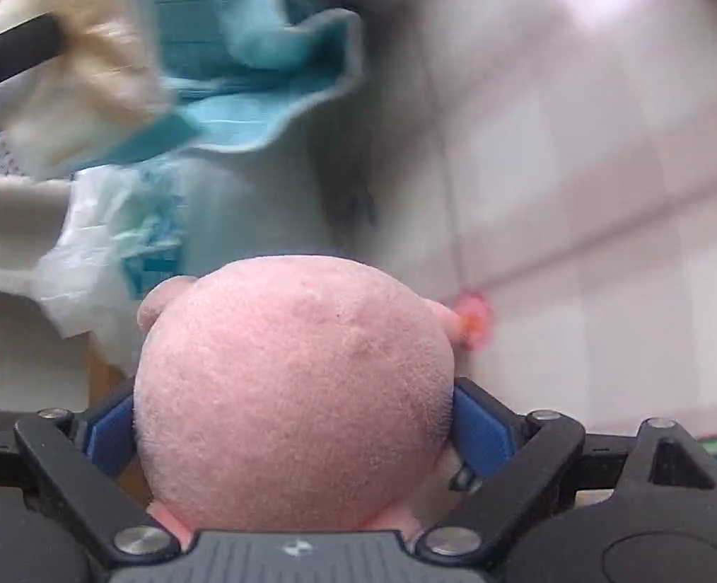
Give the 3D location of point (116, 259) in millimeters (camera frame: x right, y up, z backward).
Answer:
(-120, 16, -243)

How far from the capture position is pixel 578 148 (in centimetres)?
16.2

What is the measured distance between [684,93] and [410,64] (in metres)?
0.148

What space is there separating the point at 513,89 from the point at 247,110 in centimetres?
13.7

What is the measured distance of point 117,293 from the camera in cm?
23.9

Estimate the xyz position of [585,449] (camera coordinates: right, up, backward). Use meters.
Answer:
(0.042, -0.029, -0.087)

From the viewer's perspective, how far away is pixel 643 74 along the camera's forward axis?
135mm

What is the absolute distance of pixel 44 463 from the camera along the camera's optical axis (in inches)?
2.67

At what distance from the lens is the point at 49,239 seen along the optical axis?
1052 millimetres

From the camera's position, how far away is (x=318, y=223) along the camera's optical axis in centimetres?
26.8

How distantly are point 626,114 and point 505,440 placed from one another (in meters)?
0.109

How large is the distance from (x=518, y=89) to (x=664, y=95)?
0.216 ft

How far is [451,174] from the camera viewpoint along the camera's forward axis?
220mm

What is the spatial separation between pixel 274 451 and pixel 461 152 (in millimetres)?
160

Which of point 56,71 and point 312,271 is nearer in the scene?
point 312,271

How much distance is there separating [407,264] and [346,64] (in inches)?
3.80

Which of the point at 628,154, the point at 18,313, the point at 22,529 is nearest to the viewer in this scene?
the point at 22,529

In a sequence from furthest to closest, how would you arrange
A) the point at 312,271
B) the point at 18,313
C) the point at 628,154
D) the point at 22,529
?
the point at 18,313
the point at 628,154
the point at 312,271
the point at 22,529

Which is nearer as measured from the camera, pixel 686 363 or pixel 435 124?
pixel 686 363

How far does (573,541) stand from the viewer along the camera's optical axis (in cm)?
5.8

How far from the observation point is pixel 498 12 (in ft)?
0.617

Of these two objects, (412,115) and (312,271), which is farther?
(412,115)

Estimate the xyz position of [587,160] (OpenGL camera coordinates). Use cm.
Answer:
(7.6, 4.2, -15.9)
